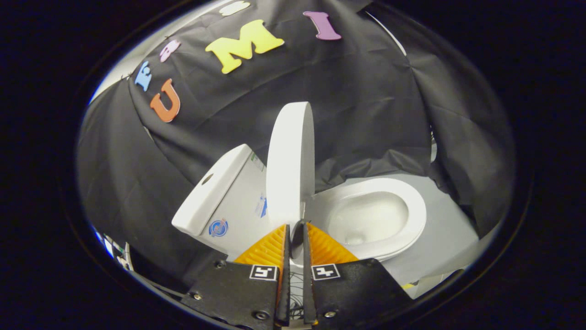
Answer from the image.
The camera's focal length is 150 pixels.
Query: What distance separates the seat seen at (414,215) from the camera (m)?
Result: 0.308 meters
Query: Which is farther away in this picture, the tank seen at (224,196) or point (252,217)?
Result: point (252,217)
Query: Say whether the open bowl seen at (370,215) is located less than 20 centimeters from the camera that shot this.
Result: nope
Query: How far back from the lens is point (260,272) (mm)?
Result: 58 millimeters
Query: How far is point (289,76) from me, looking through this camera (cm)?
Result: 69.5 centimeters
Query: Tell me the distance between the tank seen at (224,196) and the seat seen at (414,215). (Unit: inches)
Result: 20.9 inches
